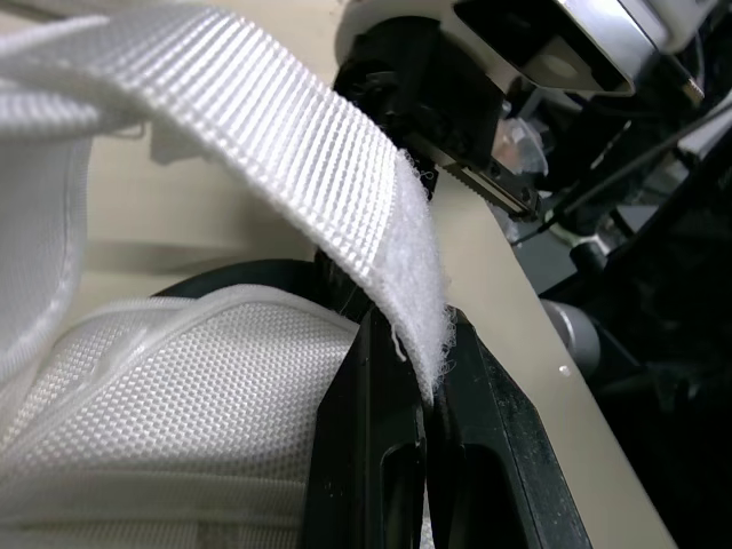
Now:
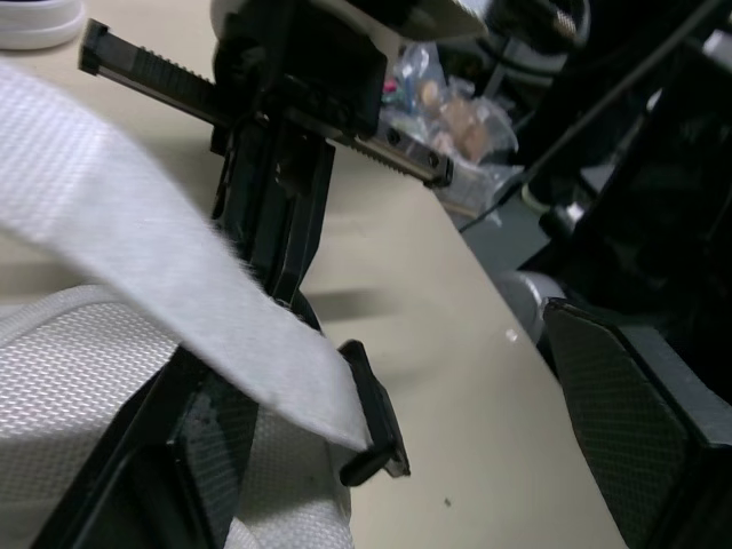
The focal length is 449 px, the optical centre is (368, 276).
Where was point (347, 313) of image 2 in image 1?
hidden
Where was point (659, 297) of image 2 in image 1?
[686, 345]
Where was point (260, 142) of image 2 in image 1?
hidden
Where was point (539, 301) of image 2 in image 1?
[572, 335]
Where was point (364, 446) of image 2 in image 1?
hidden
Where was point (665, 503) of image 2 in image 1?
on the gripper
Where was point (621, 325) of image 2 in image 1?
on the gripper
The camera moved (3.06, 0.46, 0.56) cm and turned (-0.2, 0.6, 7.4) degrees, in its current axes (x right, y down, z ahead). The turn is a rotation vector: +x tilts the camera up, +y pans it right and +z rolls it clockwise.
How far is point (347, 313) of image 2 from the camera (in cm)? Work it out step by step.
In image 1: hidden, so can't triangulate
Depth by eye ≈ 18.6 cm
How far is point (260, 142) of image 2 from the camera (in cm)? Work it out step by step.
In image 1: hidden, so can't triangulate
Depth by eye ≈ 12.9 cm
